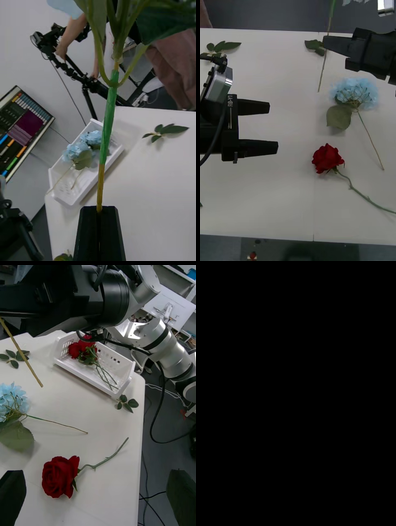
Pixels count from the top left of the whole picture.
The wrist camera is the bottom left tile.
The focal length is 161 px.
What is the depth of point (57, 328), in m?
0.202
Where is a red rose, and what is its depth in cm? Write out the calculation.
Position in the image: (59, 475)
Opposite edges: (42, 476), (74, 477)
Apparent size = √((74 − 42)² + (477 − 476)²) = 32 px
Real size ≈ 7.1 cm
Depth = focal length × real size / apparent size = 161 × 7.1 / 32 = 35.7 cm
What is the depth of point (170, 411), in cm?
257.7
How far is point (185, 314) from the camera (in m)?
2.532
